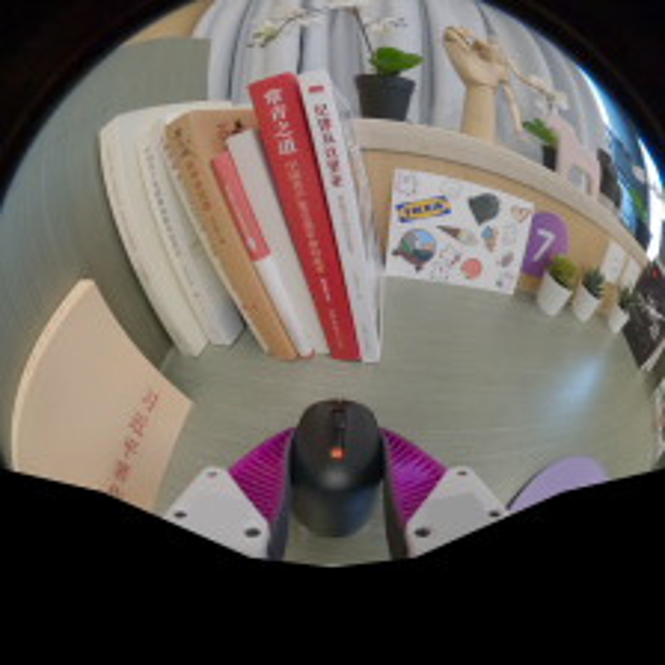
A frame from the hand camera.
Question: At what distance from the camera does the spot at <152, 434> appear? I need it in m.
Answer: 0.167 metres

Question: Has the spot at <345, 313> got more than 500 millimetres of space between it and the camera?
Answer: nope

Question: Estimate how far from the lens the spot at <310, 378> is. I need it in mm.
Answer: 242 millimetres

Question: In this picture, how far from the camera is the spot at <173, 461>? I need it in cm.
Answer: 17.5 centimetres

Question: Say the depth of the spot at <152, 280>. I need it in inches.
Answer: 7.4 inches

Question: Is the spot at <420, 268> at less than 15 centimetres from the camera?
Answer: nope

